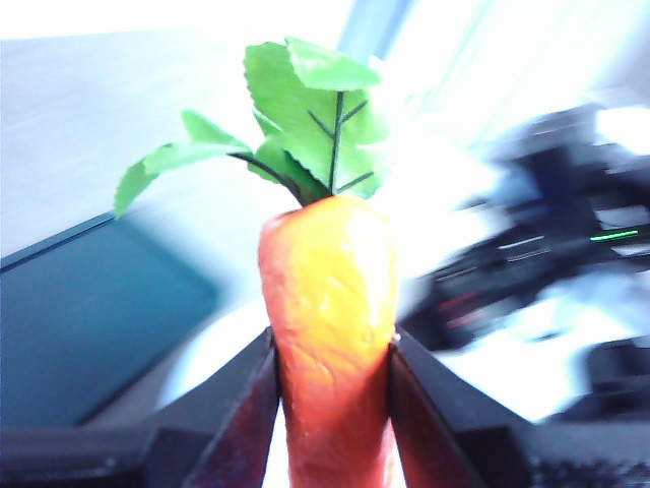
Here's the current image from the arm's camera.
Operator: What's the depth of the carrot at x=330, y=398 in this frame? Roughly is fine. Spell it out.
Robot: eleven centimetres
Operator: Is pixel x=193, y=375 farther from the camera than pixel x=546, y=388, or is it the other way around?
Robot: pixel x=546, y=388
Operator: What is the Euclidean distance between pixel x=311, y=252 and the carrot at x=330, y=398? Roughly is fine. Spell it out.
Robot: four centimetres
